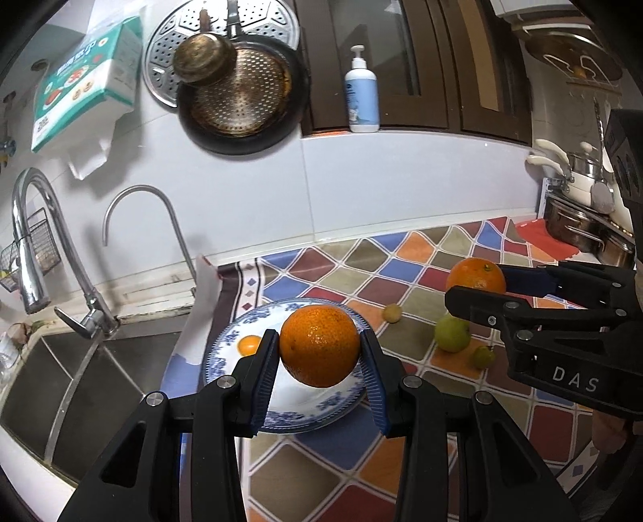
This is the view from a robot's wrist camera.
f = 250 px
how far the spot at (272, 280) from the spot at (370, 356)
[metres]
0.392 m.
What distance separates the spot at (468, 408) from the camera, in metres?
0.061 m.
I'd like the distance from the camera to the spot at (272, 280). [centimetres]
46.9 cm.
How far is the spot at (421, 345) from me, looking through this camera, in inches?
11.3 in.
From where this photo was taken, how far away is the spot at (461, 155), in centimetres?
44.4 cm.
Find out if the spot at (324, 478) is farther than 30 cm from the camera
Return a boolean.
False
